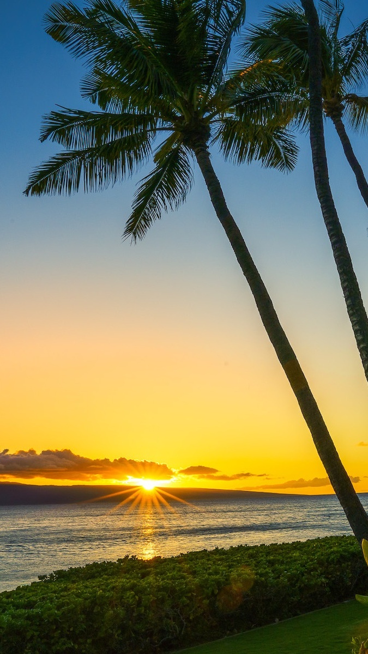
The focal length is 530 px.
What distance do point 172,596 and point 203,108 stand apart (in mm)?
8962

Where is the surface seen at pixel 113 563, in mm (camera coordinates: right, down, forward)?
(-1433, 4777, 10664)

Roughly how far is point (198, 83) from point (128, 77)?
1477 mm

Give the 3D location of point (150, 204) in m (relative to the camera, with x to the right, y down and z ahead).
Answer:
(-0.79, -2.89, 12.48)

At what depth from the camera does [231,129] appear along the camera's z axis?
37.7 feet

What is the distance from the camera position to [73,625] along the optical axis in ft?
23.1

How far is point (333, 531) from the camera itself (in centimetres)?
5625

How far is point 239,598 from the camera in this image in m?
8.34

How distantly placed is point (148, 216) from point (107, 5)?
4.39 meters

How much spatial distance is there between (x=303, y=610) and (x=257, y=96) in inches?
384

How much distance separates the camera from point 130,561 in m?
10.7

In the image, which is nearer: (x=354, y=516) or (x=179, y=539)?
(x=354, y=516)

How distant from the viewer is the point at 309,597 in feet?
30.3

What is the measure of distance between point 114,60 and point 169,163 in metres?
2.69

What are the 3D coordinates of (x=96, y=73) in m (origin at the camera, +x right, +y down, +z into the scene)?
(-1.89, -5.48, 11.42)

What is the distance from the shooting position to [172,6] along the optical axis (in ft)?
32.6

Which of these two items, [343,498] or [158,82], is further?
[158,82]

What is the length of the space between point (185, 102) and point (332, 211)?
413 cm

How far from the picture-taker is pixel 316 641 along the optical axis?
687 centimetres

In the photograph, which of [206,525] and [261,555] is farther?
[206,525]

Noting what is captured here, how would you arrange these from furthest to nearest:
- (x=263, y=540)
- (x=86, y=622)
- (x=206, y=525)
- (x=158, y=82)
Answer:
(x=206, y=525), (x=263, y=540), (x=158, y=82), (x=86, y=622)

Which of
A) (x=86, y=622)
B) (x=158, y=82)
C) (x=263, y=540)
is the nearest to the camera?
(x=86, y=622)

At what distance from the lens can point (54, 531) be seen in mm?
74625
